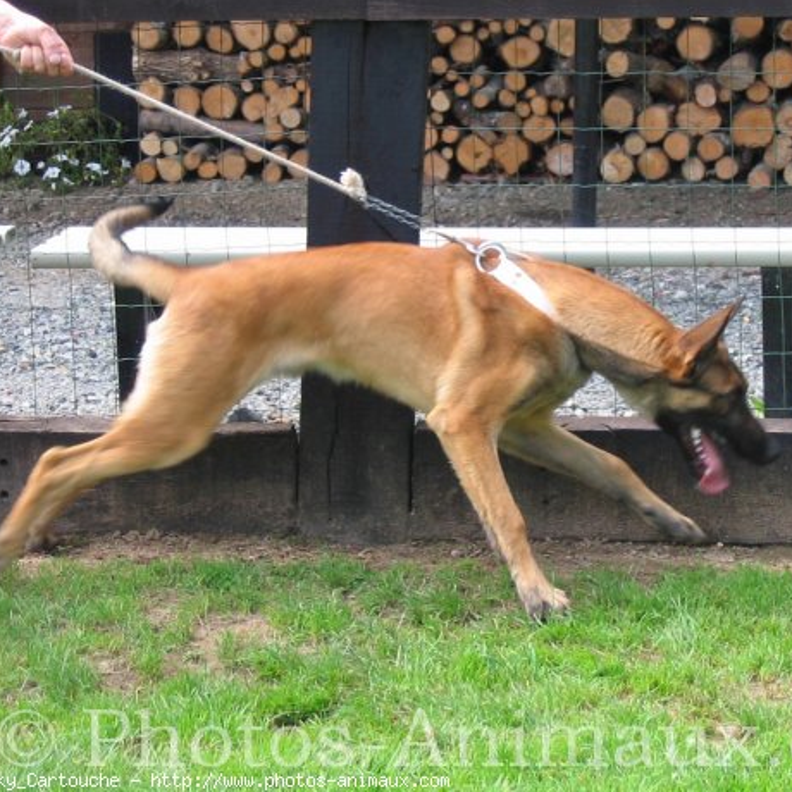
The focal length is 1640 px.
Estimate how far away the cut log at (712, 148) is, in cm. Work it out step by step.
Edges: (696, 148), (728, 148)
Actual span ≈ 20.5 cm
Span in the image = 728 − 696 = 32 px
Depth = focal length × actual span ÷ span in the image = 1640 × 20.5 ÷ 32 = 1050.6 cm
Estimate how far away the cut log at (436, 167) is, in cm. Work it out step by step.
Edges: (436, 150), (436, 184)
Actual span ≈ 22.4 cm
Span in the image = 184 − 150 = 34 px
Depth = focal length × actual span ÷ span in the image = 1640 × 22.4 ÷ 34 = 1080.5 cm
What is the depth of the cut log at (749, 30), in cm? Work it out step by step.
Edges: (730, 28), (763, 28)
Actual span ≈ 21.3 cm
Span in the image = 763 − 730 = 33 px
Depth = focal length × actual span ÷ span in the image = 1640 × 21.3 ÷ 33 = 1058.5 cm
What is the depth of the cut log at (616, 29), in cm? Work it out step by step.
Edges: (598, 30), (632, 30)
Actual span ≈ 22.3 cm
Span in the image = 632 − 598 = 34 px
Depth = focal length × actual span ÷ span in the image = 1640 × 22.3 ÷ 34 = 1075.6 cm
